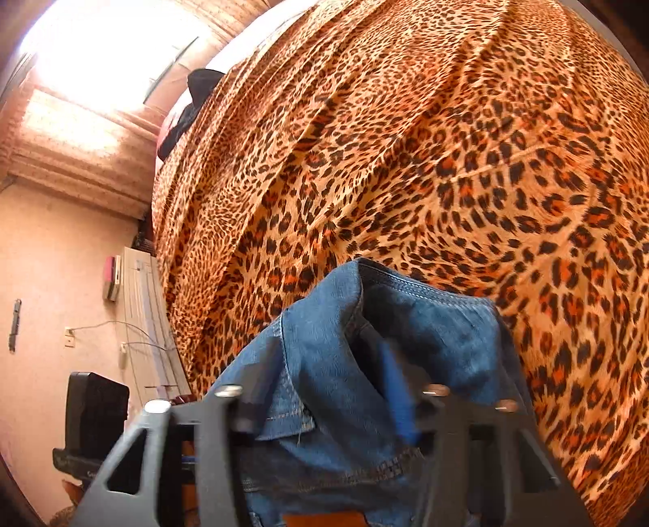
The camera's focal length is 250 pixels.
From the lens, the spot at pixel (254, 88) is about 33.8 cm away.
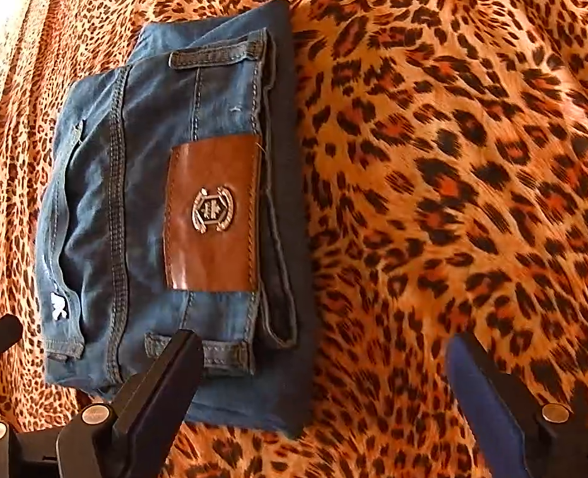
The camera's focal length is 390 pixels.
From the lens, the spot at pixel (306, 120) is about 21.5 cm away.
